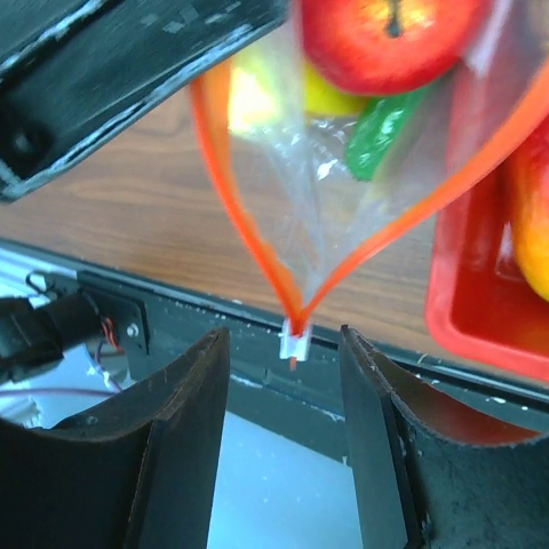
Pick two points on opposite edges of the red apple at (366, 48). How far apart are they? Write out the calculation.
Actual size ≈ 5.3 cm
Opposite edges: (304, 48), (466, 48)
Apparent size = 466 − 304 = 162 px
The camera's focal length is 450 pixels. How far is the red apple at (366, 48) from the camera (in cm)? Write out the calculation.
Depth = focal length × actual size ÷ apparent size = 450 × 5.3 ÷ 162 = 14.7 cm
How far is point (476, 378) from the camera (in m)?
0.309
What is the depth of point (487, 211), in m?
0.231
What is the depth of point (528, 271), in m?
0.223
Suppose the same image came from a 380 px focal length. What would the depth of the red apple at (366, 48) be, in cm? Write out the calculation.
Depth = focal length × actual size ÷ apparent size = 380 × 5.3 ÷ 162 = 12.4 cm
